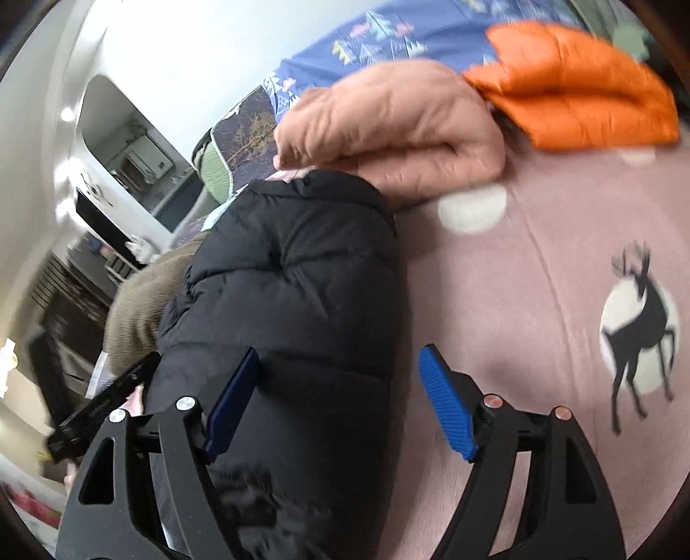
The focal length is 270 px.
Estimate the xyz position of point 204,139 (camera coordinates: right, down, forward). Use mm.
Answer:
(-845, -875, 1305)

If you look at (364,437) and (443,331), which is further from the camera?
(443,331)

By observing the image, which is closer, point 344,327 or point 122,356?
point 344,327

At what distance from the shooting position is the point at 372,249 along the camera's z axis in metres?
0.17

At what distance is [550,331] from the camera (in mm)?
123

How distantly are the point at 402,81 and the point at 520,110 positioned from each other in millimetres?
123

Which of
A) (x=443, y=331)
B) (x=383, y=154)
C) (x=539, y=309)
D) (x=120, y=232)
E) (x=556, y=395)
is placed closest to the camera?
(x=556, y=395)

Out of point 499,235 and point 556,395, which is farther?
point 499,235

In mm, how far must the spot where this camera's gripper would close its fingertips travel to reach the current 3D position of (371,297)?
39

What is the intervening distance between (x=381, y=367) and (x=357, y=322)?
2.8cm

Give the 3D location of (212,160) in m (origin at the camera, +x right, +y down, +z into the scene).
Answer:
(-0.780, -0.731, 1.349)

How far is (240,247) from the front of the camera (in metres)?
0.17

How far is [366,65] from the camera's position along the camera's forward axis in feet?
2.64

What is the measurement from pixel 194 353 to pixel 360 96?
0.24 m

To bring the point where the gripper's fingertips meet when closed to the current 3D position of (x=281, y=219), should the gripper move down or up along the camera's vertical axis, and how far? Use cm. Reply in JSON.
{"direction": "up", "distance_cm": 7.8}

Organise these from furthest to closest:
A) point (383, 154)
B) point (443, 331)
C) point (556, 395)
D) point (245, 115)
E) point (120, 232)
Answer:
point (120, 232) > point (245, 115) > point (383, 154) > point (443, 331) > point (556, 395)

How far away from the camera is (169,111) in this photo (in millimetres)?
1284

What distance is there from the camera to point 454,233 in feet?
0.71

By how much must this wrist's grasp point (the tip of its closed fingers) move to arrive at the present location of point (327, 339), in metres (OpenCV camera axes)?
(-0.008, -0.008, 0.001)

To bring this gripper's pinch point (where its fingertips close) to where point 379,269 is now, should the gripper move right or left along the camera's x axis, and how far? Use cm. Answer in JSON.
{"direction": "right", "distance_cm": 2.2}

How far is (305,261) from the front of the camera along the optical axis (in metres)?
0.16

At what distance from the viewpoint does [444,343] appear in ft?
0.54

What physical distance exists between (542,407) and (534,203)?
166mm

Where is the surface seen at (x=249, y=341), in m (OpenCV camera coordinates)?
(-0.048, 0.031, 0.129)

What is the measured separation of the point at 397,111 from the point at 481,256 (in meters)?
0.14

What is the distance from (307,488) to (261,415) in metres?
0.04

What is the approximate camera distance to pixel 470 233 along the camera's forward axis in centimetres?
20.5
